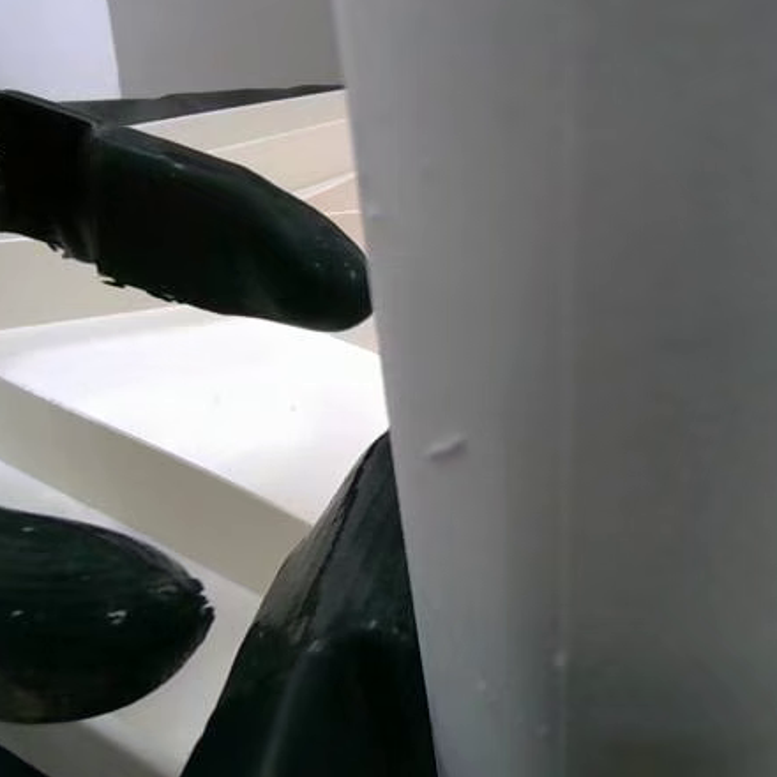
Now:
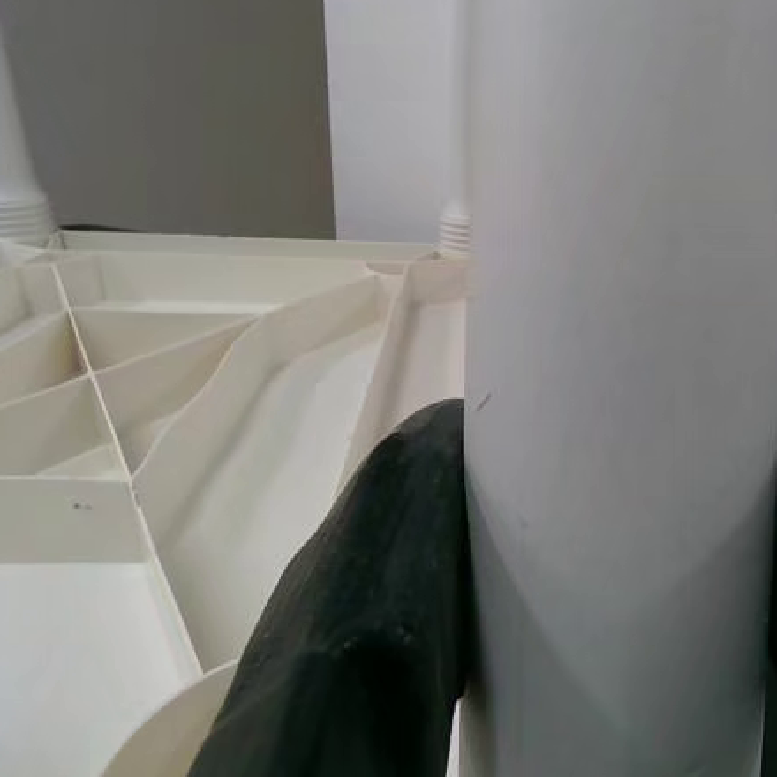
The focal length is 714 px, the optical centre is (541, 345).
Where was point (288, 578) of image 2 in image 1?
on the gripper
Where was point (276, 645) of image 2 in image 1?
on the gripper
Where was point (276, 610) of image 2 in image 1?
on the gripper
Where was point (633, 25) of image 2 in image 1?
out of view
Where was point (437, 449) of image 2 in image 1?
on the gripper
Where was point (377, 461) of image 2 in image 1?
on the gripper
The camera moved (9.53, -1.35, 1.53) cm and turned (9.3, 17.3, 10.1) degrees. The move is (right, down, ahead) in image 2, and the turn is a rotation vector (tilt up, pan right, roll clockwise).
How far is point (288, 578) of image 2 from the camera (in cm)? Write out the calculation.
Same point in image 1: it moves with the camera, so can't triangulate
Depth by eye ≈ 6.3 cm
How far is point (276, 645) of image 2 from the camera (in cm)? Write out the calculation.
Same point in image 1: it moves with the camera, so can't triangulate
Depth by eye ≈ 5.9 cm
